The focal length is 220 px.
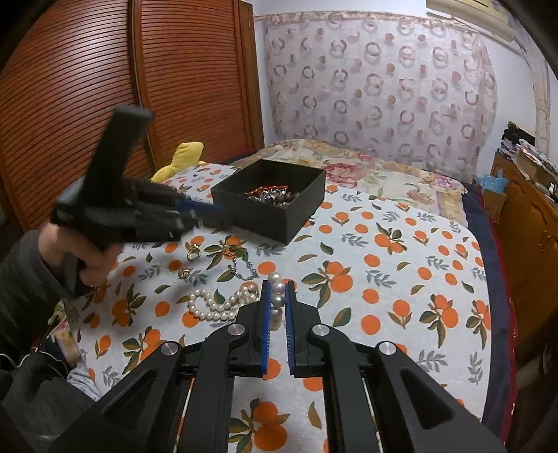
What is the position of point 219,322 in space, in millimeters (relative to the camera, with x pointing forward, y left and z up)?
(200, 58, -88)

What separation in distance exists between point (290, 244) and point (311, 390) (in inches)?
7.17

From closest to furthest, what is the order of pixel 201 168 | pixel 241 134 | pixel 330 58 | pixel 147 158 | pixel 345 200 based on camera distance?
pixel 345 200 < pixel 201 168 < pixel 147 158 < pixel 241 134 < pixel 330 58

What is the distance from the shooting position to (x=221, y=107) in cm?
107.0

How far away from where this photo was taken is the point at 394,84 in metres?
1.35

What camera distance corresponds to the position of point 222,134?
1162 millimetres

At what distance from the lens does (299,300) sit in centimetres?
21.5

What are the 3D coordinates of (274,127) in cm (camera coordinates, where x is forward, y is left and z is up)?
(226.6, 3.9, 124.3)

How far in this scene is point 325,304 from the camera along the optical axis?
20.8cm

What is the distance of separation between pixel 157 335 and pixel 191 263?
0.11 m

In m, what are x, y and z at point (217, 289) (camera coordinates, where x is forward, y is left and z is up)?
(0.233, 0.068, -0.061)

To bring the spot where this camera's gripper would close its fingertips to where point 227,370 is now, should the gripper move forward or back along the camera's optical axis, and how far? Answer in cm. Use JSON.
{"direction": "back", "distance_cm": 7.1}

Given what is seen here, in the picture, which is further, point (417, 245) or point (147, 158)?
point (147, 158)

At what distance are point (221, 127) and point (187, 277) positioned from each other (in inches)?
45.05

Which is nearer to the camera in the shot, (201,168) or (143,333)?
(143,333)

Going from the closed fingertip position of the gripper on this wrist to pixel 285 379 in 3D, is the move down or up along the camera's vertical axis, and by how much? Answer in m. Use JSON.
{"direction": "down", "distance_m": 0.086}

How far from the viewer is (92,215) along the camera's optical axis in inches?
4.39

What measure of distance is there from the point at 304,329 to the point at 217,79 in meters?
1.32

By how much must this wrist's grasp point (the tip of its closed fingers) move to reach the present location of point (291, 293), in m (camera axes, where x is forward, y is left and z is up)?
(-0.022, -0.006, 0.006)

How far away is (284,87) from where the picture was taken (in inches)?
74.43

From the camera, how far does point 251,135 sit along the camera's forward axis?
4.570 feet

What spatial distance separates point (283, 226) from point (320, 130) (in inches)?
82.77

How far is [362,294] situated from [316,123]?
2171mm

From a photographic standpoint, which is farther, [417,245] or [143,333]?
[417,245]

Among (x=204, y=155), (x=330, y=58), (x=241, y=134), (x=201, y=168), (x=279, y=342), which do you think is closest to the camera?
(x=279, y=342)

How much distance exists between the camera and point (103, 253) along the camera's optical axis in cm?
15.8

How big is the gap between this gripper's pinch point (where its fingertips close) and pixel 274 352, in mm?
81
